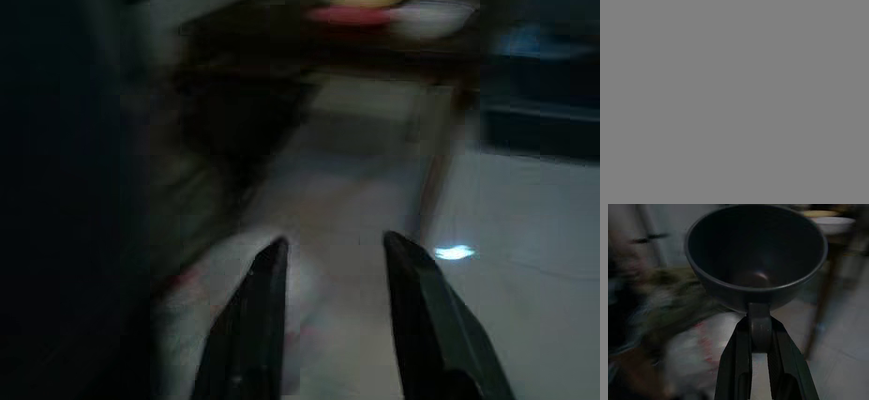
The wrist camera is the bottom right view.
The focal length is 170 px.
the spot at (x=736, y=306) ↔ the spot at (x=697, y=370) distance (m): 0.731
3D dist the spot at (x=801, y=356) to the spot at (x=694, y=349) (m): 0.723
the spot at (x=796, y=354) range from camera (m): 0.079
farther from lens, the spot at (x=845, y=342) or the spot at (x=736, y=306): spot at (x=845, y=342)
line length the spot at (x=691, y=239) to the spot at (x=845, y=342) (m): 1.041
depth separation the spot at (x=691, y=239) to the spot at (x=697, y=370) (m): 0.630
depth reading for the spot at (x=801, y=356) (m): 0.085
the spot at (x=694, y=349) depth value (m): 0.742
